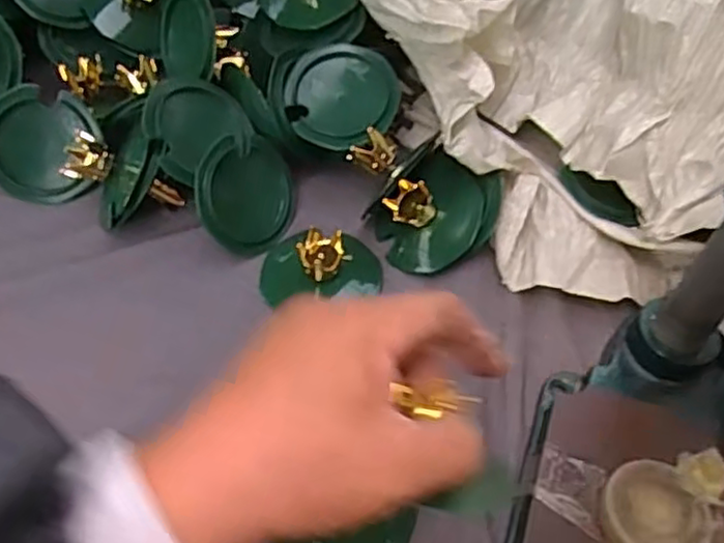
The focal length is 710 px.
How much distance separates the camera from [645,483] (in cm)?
33.9

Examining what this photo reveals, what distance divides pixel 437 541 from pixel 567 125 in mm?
291

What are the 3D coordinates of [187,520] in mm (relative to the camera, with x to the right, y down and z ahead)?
(-51, 73, 207)

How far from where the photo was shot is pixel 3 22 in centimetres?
49.6

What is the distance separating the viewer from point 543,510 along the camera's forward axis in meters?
0.34

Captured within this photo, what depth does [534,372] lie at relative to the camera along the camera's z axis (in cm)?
42.2

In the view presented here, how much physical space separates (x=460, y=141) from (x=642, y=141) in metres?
0.13

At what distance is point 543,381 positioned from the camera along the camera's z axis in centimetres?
41.9

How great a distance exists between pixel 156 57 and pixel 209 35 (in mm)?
80

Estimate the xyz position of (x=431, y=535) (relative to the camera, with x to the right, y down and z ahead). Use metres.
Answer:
(0.035, 0.132, 0.356)

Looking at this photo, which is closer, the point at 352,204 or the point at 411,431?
the point at 411,431

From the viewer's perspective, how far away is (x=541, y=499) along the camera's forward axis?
0.35 metres

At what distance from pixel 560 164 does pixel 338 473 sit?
0.34 metres

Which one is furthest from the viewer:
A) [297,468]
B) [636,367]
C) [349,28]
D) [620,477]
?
[349,28]

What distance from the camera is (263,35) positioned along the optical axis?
1.672 feet

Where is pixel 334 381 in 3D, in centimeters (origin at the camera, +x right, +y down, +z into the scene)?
(-0.9, 3.5, 22.8)

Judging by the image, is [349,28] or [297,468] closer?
[297,468]

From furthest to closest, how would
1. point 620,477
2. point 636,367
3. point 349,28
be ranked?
point 349,28 → point 636,367 → point 620,477

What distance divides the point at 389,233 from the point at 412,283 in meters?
0.04

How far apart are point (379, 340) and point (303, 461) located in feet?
0.15

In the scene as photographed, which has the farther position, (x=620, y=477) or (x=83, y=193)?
(x=83, y=193)

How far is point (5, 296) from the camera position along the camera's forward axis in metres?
0.43

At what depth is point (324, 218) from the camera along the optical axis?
0.49 m
